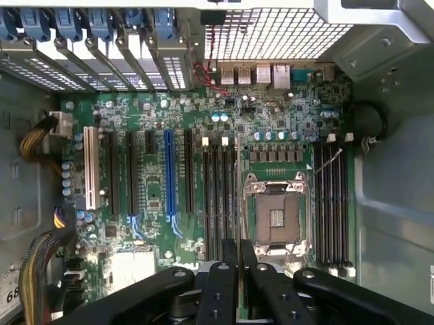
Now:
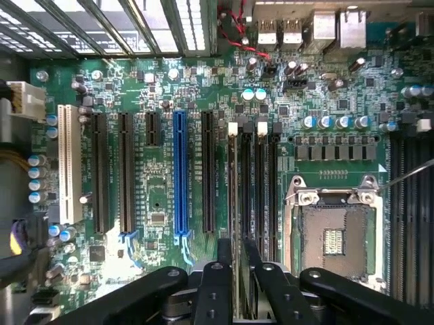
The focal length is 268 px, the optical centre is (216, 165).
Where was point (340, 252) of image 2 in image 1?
[281, 225]
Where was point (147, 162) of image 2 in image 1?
[146, 165]
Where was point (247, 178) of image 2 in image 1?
[216, 175]
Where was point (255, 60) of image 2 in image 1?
[219, 95]
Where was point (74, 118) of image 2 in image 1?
[94, 135]
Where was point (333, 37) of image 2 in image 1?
[269, 81]
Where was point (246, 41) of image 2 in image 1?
[213, 82]
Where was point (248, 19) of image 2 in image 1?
[214, 69]
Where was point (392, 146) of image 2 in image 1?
[315, 151]
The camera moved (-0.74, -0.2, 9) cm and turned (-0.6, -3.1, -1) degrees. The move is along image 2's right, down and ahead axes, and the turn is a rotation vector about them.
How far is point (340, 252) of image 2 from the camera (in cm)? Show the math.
Match in image 1: (281, 225)
Lens distortion: small
Corrected for the turn = (281, 225) rotated by (0.6, 3.1, 1) degrees = (295, 224)
Shift in x = 295 - 340 = -45 px
Pixels from centre = 295 - 216 = 79 px
Depth = (focal length × move right - pixels from centre × move ahead) / shift = (268 × (-0.74) - 79 × 9) / (-45) = (-198.32 - 711) / (-45) = -909.32 / (-45) = 20.2 cm
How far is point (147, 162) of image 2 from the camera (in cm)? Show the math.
Match in image 1: (146, 165)
Lens distortion: small
Corrected for the turn = (146, 165) rotated by (0.6, 3.1, 1) degrees = (161, 161)
Shift in x = 161 - 147 = 14 px
Pixels from centre = 161 - 216 = -55 px
Depth = (focal length × move right - pixels from centre × move ahead) / shift = (268 × (-0.74) - (-55) × 9) / 14 = (-198.32 - (-495)) / 14 = 296.68 / 14 = 21.2 cm
